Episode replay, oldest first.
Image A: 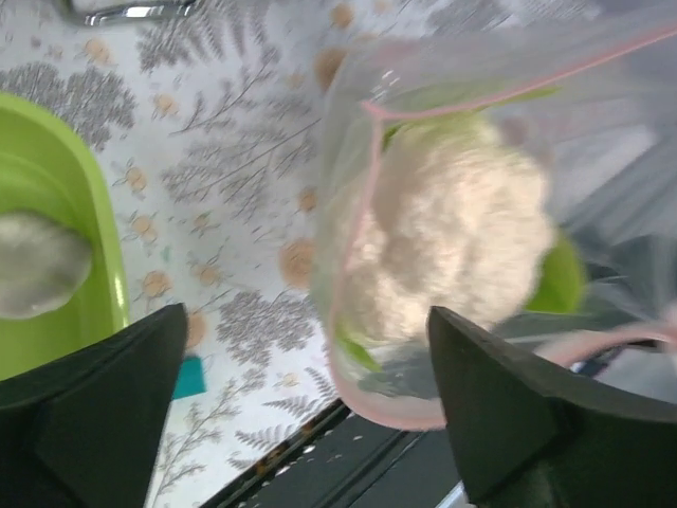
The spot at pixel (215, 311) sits 33.7 cm from the camera.
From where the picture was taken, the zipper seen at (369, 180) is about 16.3 cm away.
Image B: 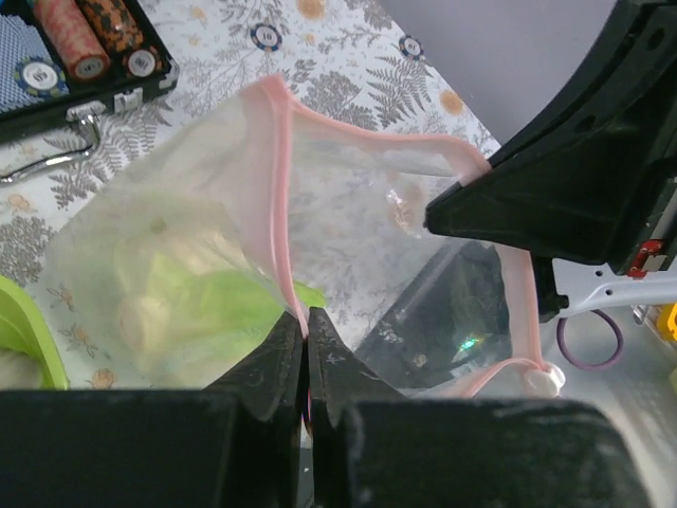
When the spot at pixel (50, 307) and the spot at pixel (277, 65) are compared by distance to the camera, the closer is the spot at pixel (50, 307).
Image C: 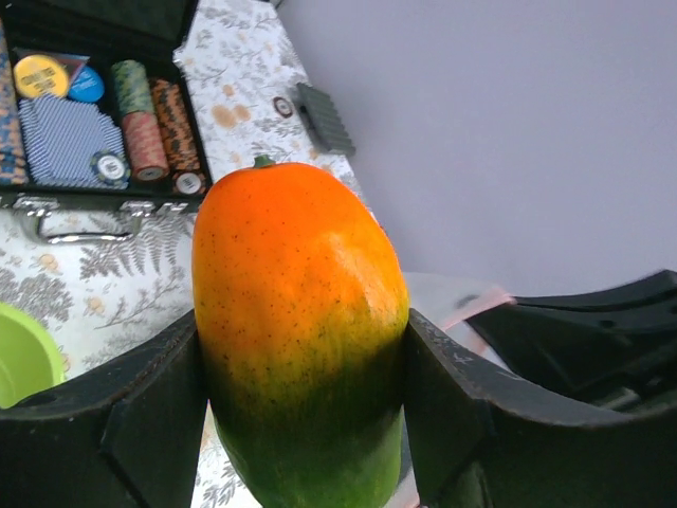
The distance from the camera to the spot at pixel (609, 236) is 68.0 cm.
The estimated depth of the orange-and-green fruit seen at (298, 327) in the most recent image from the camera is 10.5 cm.
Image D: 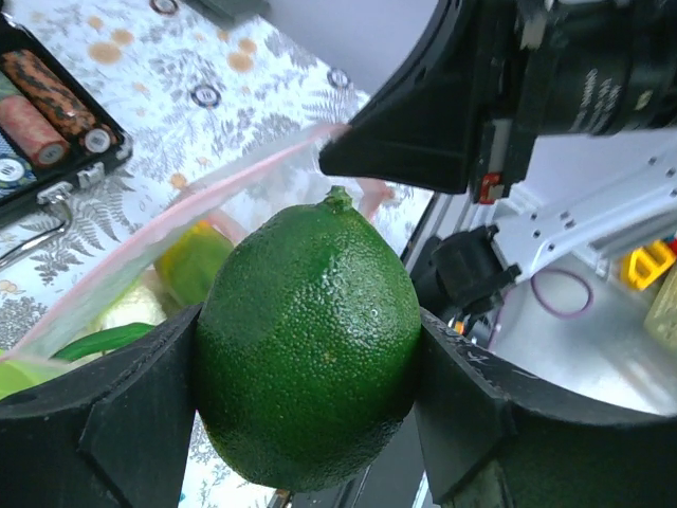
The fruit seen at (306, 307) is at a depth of 10.6 cm.
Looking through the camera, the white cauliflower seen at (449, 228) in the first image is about 16.1 cm away.
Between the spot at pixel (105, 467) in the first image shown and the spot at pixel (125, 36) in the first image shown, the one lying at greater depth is the spot at pixel (125, 36) in the first image shown.
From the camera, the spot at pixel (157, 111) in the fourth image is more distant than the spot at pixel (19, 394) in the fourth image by 49.0 cm.
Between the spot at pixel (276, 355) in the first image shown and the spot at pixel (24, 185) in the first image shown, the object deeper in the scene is the spot at pixel (276, 355) in the first image shown.
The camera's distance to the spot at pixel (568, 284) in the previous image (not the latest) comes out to 72.9 cm.
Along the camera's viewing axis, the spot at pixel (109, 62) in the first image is 32.1 cm out.
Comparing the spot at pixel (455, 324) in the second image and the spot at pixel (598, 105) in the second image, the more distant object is the spot at pixel (455, 324) in the second image.
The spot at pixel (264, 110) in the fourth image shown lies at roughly 63.5 cm from the camera.
